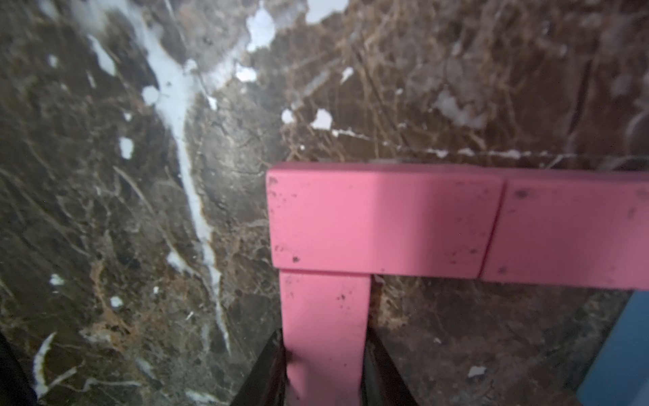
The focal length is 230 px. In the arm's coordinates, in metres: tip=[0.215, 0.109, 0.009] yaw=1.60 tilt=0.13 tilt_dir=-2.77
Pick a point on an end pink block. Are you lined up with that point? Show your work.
End pink block: at (571, 235)
Going straight down, the gripper lands at: (322, 338)
Gap right in the picture ≈ 0.066 m
Gap up in the picture ≈ 0.054 m
Picture right, in the arm's axes = (cos(yaw), sin(yaw)) = (cos(1.60), sin(1.60)) = (-0.029, 1.000)
Picture up, in the arm's axes = (-sin(yaw), cos(yaw)) = (-1.000, -0.029)
Move = gap right × picture right + gap up × picture up = 0.066 × (-0.029, 1.000) + 0.054 × (-1.000, -0.029) = (-0.056, 0.064) m
Goal = tip + move = (0.215, 0.109) + (-0.056, 0.064) = (0.159, 0.173) m
Distance to move = √((-0.056)² + 0.064²) = 0.085 m
Lined up (within 0.02 m)? 0.085 ≥ 0.02, so no
